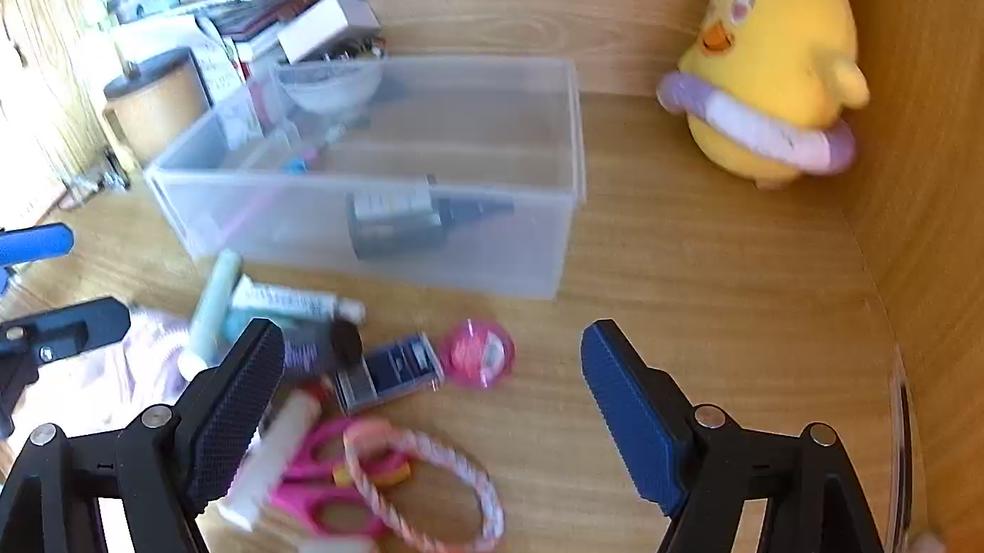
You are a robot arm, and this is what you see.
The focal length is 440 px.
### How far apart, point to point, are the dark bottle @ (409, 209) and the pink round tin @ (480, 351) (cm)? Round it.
7

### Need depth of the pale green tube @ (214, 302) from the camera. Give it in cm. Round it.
23

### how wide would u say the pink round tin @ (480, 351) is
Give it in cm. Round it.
4

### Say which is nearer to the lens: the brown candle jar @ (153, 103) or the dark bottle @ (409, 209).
dark bottle

